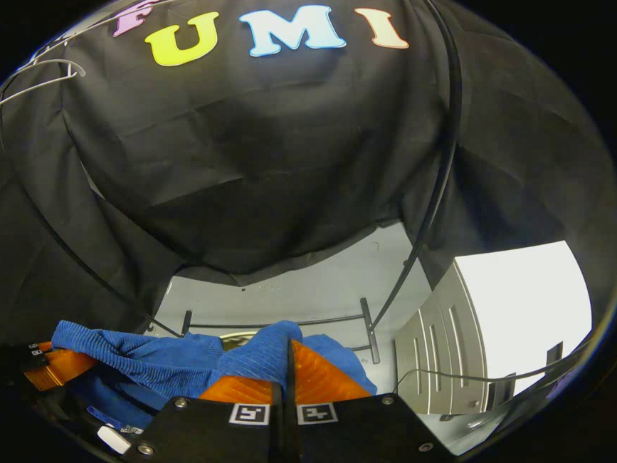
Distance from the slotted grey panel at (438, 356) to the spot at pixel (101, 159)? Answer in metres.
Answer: Estimated: 1.362 metres.
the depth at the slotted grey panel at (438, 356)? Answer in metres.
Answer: 0.391 metres or so.
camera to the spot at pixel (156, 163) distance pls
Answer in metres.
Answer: Around 0.718 metres.
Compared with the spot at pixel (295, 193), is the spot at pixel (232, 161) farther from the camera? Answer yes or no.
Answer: no
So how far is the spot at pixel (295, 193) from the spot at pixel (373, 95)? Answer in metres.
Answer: It's about 0.591 metres.
